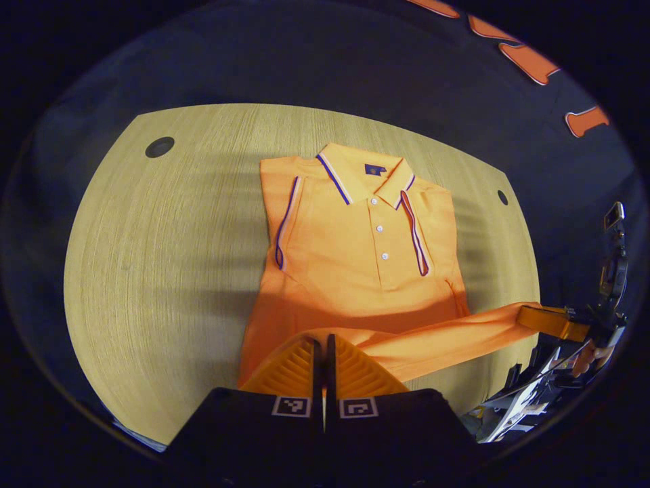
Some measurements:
the shirt at (359, 257) camera distance = 0.296 metres.
the surface at (386, 259) camera distance = 0.305 metres.
the surface at (446, 154) camera distance = 0.452 metres.
the surface at (489, 197) camera distance = 0.453 metres.
the surface at (153, 284) camera distance = 0.211 metres.
the surface at (435, 229) camera distance = 0.345 metres.
lens-to-surface at (262, 314) distance = 0.237 metres.
